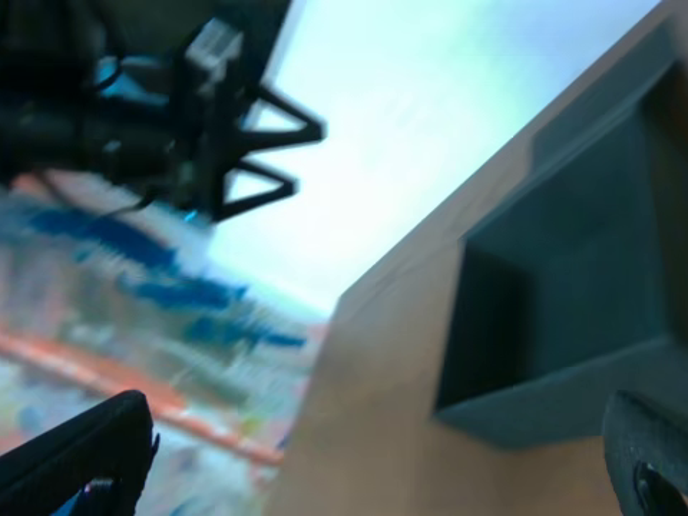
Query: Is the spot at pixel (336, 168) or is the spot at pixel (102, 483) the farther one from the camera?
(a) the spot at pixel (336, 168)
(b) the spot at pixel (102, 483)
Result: (a) the spot at pixel (336, 168)
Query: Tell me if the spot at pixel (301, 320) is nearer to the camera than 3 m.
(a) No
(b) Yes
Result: (b) Yes
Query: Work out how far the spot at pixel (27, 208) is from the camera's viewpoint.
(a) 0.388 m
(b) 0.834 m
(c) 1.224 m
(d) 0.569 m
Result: (c) 1.224 m
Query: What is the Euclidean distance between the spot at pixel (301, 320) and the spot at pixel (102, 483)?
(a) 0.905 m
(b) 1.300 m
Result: (b) 1.300 m
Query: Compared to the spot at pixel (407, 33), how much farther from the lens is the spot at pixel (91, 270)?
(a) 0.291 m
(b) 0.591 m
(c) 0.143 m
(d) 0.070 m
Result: (b) 0.591 m
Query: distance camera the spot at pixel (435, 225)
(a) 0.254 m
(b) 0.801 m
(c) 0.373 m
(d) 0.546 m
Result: (b) 0.801 m
